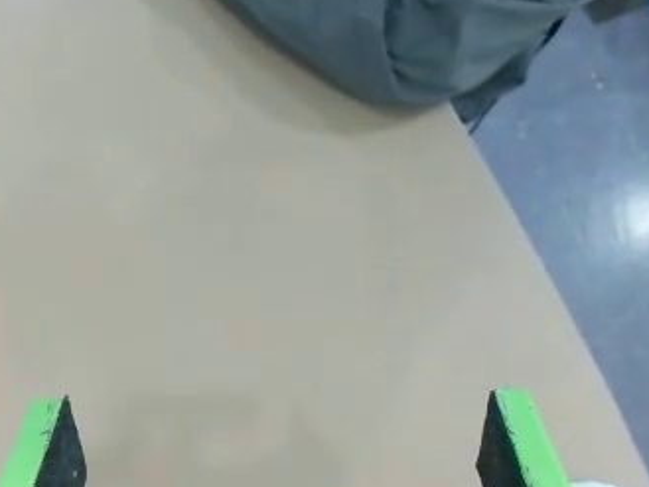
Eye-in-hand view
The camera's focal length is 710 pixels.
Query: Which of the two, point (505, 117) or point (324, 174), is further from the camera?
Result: point (505, 117)
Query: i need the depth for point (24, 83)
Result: 49.1 centimetres
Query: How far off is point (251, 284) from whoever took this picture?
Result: 48.9 centimetres
